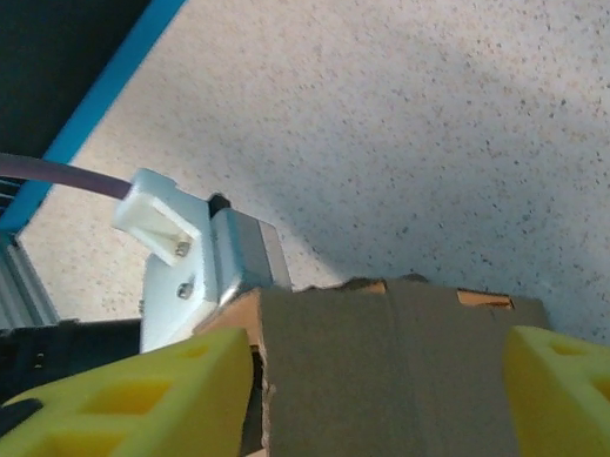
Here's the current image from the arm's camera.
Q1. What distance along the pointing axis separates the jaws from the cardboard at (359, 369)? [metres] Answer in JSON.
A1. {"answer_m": 0.034}

